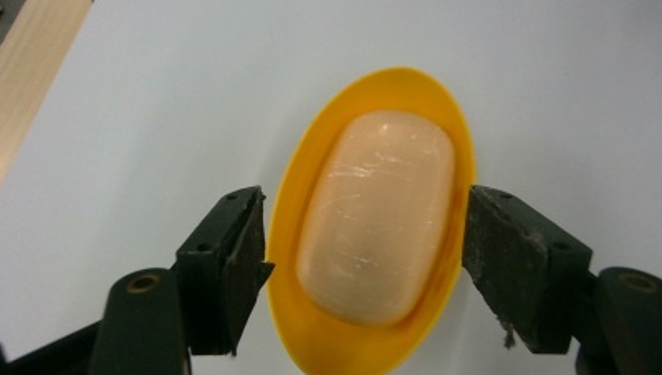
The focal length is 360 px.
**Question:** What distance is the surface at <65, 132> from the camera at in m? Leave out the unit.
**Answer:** 0.246

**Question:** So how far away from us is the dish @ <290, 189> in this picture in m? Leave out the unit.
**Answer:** 0.183

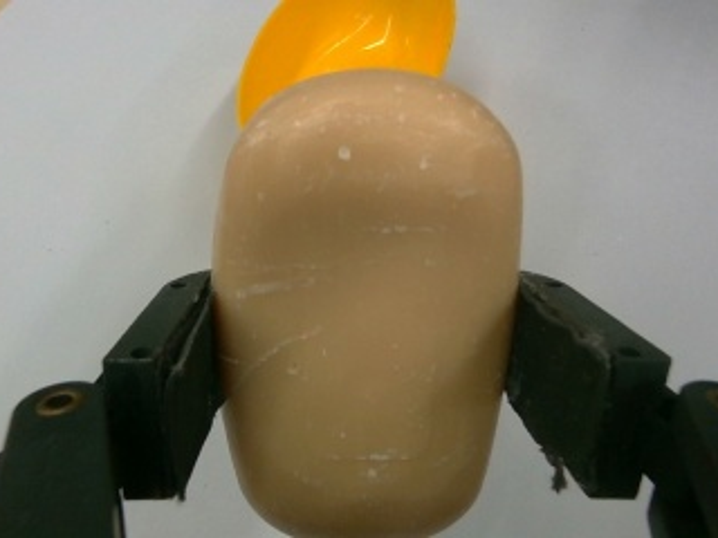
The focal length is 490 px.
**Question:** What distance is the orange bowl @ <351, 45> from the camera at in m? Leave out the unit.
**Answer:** 0.221

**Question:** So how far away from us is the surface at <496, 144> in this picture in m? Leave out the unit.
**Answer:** 0.081

